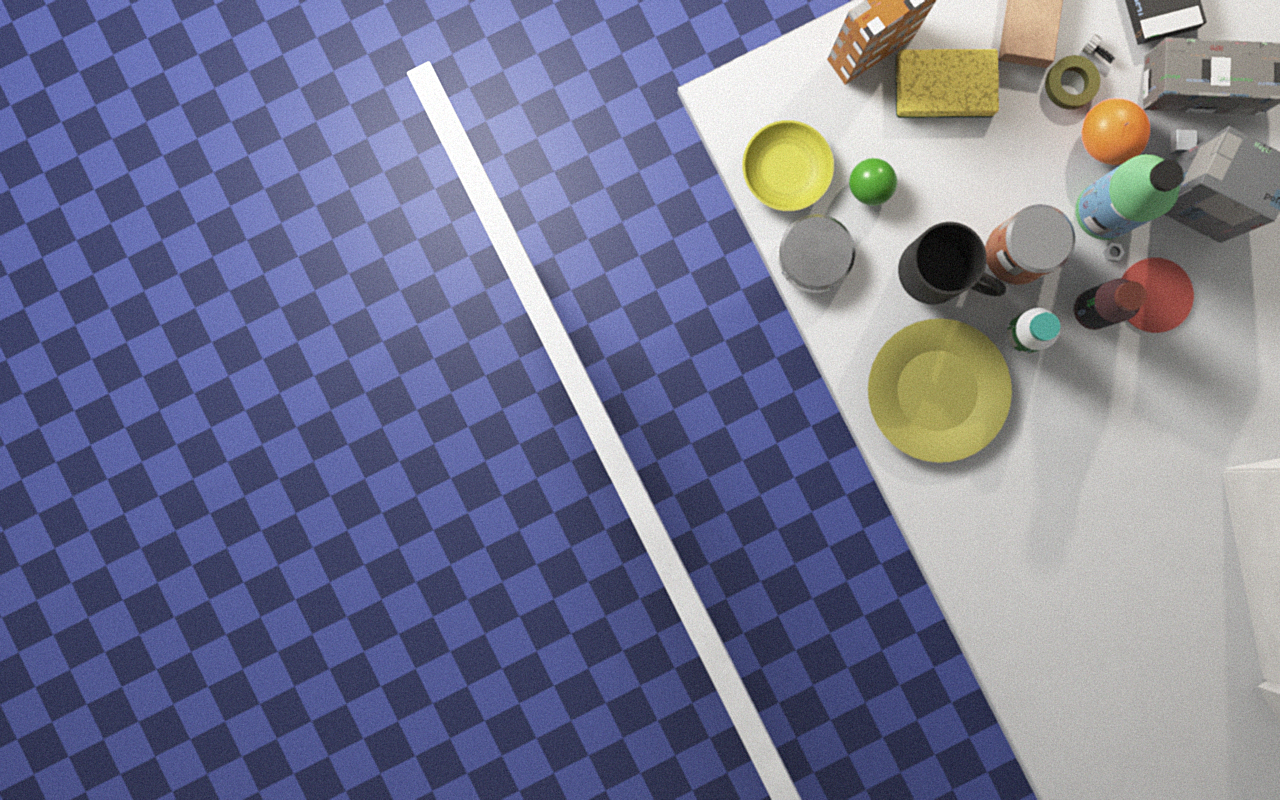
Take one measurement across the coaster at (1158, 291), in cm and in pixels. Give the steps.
Real span: about 8.5 cm
Edge pixels: (1153, 257), (1164, 331)
Span in pixels = sqrt((1164 - 1153)^2 + (331 - 257)^2) = 75 px
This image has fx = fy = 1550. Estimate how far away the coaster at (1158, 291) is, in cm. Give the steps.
Distance from the camera = focal length * real span / span in pixels = 1550 * 8.5 / 75 = 175.7 cm
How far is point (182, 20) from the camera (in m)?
2.426
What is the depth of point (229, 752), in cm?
237.2
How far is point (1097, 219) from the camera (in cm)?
169.6
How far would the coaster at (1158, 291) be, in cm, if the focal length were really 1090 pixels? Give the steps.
Distance from the camera = focal length * real span / span in pixels = 1090 * 8.5 / 75 = 123.5 cm
